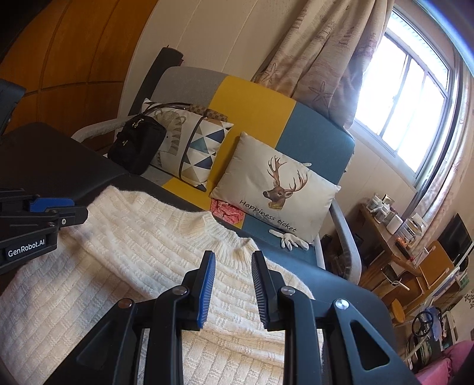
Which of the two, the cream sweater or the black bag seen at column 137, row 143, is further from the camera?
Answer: The black bag
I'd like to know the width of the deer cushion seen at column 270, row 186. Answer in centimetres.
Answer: Approximately 29.8 centimetres
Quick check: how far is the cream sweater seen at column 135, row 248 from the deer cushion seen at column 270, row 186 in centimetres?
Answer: Approximately 58.7 centimetres
